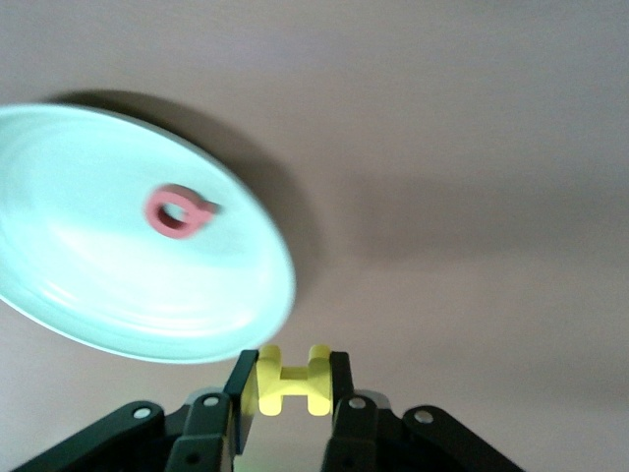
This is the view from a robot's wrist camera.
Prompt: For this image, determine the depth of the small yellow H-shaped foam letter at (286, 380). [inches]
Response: 5.8

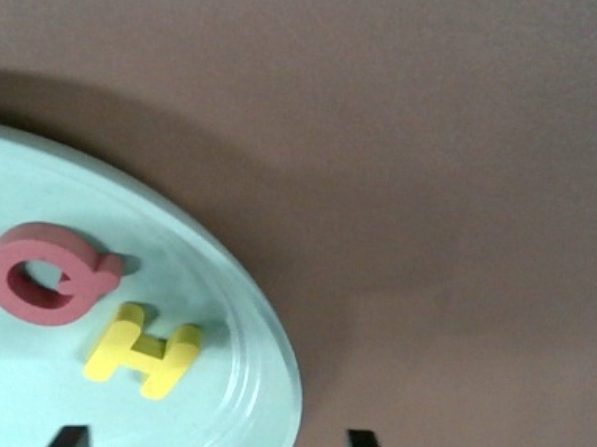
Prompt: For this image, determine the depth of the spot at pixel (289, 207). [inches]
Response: 6.8

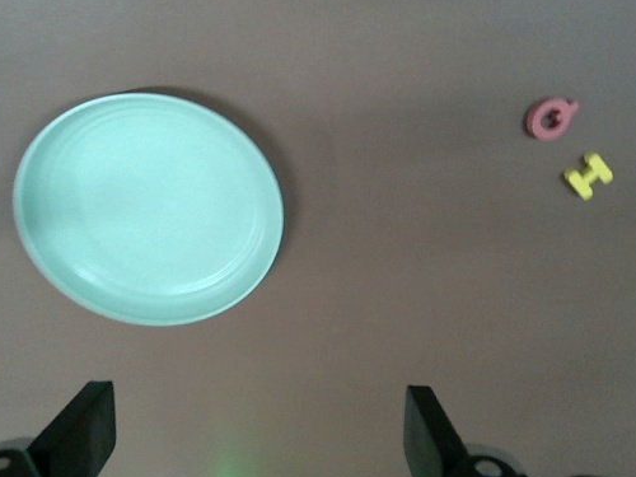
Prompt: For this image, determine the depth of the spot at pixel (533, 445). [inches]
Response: 24.1

